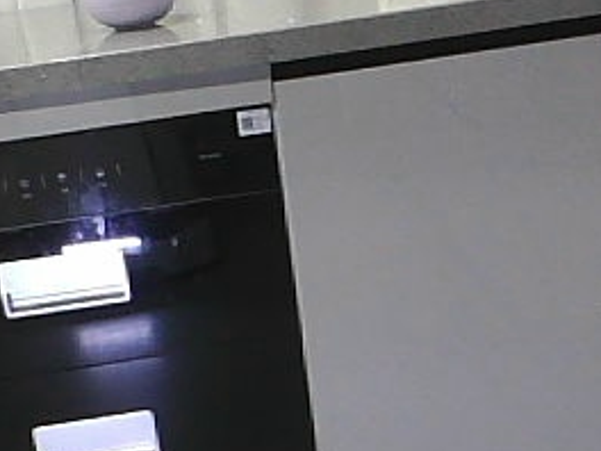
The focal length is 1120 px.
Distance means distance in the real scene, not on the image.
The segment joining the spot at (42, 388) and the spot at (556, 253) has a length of 0.70 m.
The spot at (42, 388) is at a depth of 1.49 m.
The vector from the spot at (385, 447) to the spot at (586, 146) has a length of 0.48 m.
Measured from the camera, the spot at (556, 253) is 1.49 m away.
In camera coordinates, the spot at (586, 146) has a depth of 1.44 m.
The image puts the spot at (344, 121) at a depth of 1.41 m.
